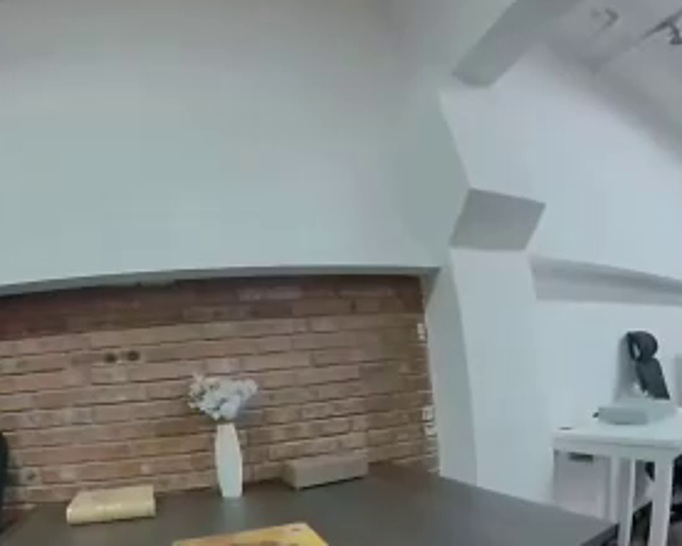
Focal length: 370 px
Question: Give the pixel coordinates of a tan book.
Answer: (107, 500)

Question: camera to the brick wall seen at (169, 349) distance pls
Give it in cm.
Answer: 105.7cm.

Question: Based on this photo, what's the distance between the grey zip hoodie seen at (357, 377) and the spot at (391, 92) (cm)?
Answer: Not in view.

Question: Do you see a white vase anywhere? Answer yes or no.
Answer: Yes.

